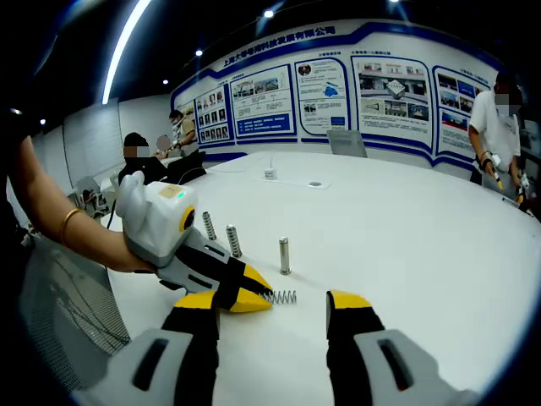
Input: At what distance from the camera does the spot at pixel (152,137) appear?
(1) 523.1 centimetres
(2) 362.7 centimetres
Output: (2) 362.7 centimetres
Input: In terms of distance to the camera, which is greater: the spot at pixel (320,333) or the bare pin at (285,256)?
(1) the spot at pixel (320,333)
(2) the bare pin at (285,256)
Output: (2) the bare pin at (285,256)
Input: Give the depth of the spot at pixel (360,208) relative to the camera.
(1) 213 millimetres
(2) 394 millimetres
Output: (2) 394 millimetres
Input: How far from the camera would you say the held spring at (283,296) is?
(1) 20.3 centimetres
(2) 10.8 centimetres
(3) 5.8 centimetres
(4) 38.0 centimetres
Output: (1) 20.3 centimetres
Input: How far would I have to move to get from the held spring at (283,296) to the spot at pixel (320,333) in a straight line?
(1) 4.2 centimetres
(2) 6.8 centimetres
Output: (2) 6.8 centimetres
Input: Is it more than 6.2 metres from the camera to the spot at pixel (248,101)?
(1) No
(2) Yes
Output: (1) No
